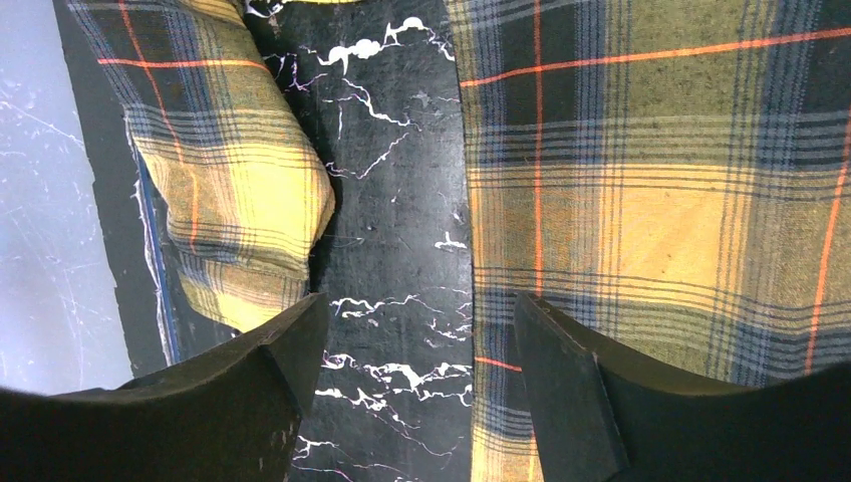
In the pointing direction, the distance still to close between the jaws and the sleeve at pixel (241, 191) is 3.2 inches.
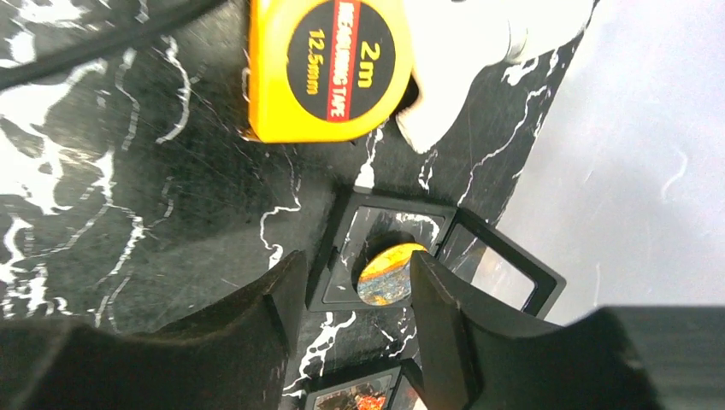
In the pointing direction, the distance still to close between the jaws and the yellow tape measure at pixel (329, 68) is 1.3 inches.
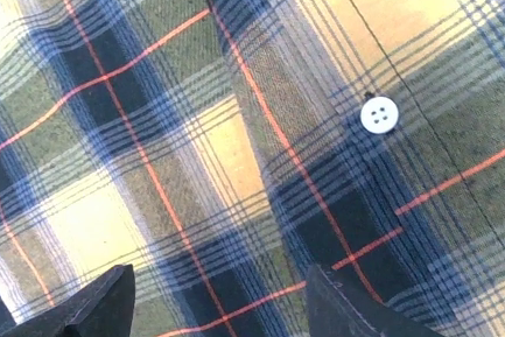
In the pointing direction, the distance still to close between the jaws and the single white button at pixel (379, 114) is 2.1 inches.
